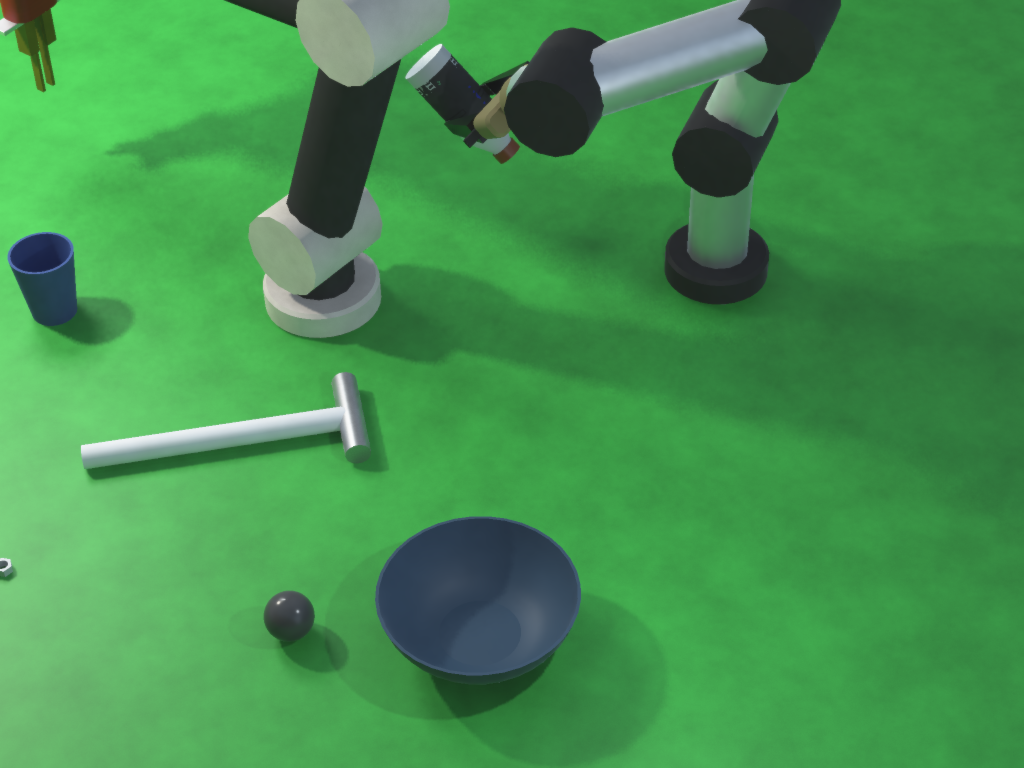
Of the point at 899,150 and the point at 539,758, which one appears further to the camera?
the point at 899,150

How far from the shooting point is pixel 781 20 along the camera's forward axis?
1858mm

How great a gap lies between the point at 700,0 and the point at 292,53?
553 mm

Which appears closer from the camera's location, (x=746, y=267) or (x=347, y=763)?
(x=347, y=763)

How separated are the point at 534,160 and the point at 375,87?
0.52 m

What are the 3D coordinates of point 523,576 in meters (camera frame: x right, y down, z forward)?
(0.011, 0.184, 1.824)

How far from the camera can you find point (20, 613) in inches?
71.99

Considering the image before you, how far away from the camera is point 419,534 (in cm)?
180.9

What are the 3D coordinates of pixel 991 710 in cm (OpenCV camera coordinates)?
(43.4, 29.5, 172.8)

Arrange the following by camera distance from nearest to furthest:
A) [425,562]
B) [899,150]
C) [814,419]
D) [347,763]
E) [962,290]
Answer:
[347,763] < [425,562] < [814,419] < [962,290] < [899,150]

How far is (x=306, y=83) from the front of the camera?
245.1 centimetres

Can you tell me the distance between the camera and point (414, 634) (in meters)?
1.78

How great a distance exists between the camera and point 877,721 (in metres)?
1.72

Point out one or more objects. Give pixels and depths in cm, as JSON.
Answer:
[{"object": "ball", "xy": [289, 616], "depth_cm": 176.6}, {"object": "hammer", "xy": [247, 432], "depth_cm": 196.8}]

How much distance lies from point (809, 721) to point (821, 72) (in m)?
1.02

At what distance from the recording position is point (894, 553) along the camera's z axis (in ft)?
6.12

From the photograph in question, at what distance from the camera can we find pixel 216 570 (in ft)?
6.11

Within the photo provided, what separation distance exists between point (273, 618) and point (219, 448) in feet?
0.87
